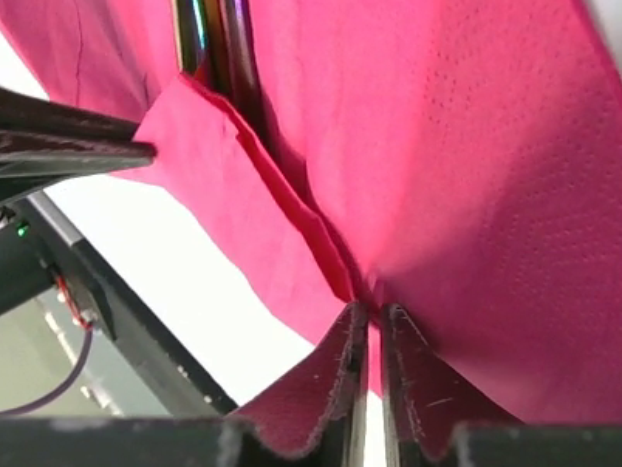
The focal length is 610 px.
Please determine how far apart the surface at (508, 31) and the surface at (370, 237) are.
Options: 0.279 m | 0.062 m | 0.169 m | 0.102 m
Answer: 0.062 m
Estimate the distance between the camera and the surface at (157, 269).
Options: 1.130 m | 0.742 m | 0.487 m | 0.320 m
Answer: 0.320 m
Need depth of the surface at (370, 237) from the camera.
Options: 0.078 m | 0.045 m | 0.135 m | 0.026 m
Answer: 0.135 m
